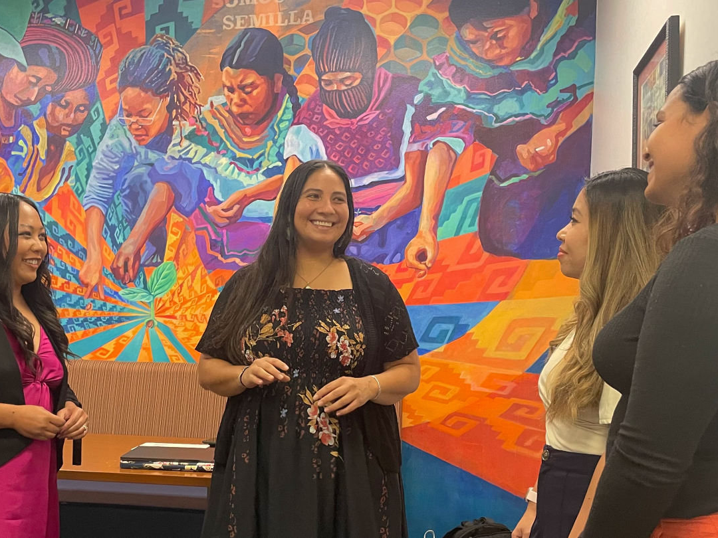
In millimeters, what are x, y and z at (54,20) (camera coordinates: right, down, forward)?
(-1853, -1514, 4292)

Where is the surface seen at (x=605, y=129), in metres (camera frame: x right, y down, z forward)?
(1.18, -0.67, 3.52)

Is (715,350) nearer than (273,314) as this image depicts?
Yes

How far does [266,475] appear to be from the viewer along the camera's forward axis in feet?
6.85

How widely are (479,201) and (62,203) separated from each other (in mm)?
2462

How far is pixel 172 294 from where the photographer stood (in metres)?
4.18

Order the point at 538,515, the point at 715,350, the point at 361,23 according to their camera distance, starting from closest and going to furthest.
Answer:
the point at 715,350, the point at 538,515, the point at 361,23

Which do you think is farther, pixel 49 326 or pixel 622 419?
pixel 49 326

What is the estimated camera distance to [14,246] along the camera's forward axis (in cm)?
234

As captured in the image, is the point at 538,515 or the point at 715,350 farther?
the point at 538,515

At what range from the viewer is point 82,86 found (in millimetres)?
4255

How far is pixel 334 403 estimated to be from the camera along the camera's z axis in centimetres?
204

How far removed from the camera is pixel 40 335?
2.40 metres

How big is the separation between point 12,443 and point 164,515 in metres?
1.66

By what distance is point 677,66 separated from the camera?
2.26 meters

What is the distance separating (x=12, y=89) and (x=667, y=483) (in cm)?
437

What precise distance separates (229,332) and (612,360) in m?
1.28

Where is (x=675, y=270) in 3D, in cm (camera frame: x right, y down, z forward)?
(45, 0, 105)

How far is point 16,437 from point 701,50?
2311mm

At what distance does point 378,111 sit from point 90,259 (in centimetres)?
191

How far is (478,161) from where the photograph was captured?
3957 millimetres

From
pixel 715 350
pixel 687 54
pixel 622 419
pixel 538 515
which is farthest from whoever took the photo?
pixel 687 54

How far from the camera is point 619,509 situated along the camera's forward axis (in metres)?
1.08
